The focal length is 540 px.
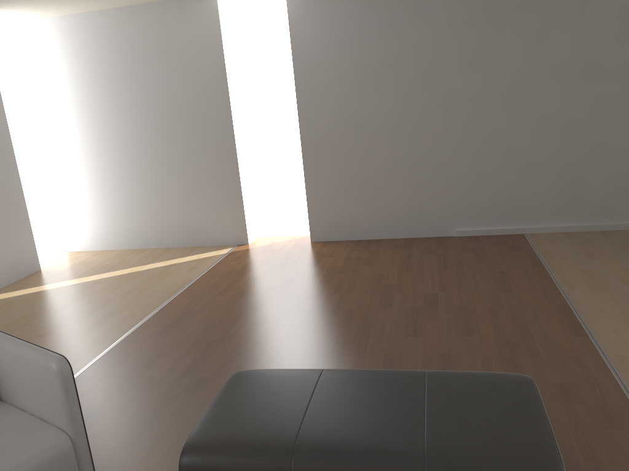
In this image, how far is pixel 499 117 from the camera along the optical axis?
5.15m

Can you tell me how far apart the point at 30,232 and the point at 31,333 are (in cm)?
200

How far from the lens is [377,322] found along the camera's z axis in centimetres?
362

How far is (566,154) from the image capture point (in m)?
5.11

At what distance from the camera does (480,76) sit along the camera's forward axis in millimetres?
5089

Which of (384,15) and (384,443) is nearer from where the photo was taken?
(384,443)

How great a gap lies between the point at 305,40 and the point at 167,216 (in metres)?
2.44

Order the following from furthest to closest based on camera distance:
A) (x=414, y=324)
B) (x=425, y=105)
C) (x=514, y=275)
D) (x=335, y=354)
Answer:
(x=425, y=105), (x=514, y=275), (x=414, y=324), (x=335, y=354)

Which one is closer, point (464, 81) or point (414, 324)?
point (414, 324)

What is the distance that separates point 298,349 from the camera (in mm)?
3340

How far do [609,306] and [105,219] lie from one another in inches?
204

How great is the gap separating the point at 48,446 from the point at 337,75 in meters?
4.29

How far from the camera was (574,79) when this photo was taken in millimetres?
4934

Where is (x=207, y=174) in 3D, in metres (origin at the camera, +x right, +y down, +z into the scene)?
(-1.15, -0.66, 5.89)

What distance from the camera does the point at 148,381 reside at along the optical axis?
312 cm

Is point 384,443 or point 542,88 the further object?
point 542,88

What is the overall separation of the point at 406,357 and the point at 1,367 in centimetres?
201

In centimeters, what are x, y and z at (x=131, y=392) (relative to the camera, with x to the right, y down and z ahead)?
(-101, 87, 301)

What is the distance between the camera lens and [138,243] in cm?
628

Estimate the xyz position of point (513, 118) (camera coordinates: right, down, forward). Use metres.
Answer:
(1.87, -1.10, 5.13)

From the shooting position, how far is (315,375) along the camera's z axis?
90.6 inches

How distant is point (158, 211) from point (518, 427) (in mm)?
5024

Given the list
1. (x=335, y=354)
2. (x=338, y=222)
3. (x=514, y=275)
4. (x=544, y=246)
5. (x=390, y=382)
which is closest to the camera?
(x=390, y=382)
